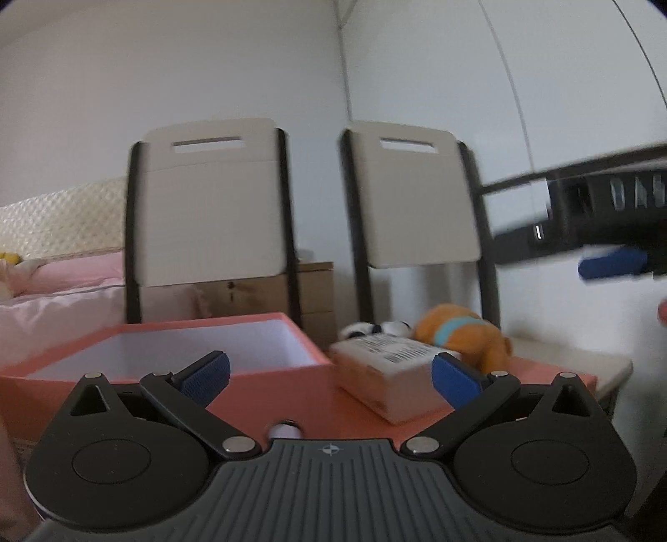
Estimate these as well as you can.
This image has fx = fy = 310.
which one closer to camera, the spot at pixel (199, 276) or the spot at pixel (318, 214)? The spot at pixel (199, 276)
Tell me the distance between the camera and the spot at pixel (340, 110). No need to be exact. 60 in
How far from the camera would you say the spot at pixel (189, 213) is? No need to be exact. 21 in
Which one is more distant from the lens: the spot at pixel (571, 327) or the spot at pixel (71, 239)? The spot at pixel (71, 239)
Guess how far the spot at pixel (436, 326) is from the lens. No need to be exact. 16 in
Estimate the distance that separates the spot at pixel (71, 239) and the spot at pixel (436, 326). No need to be exact. 59 in
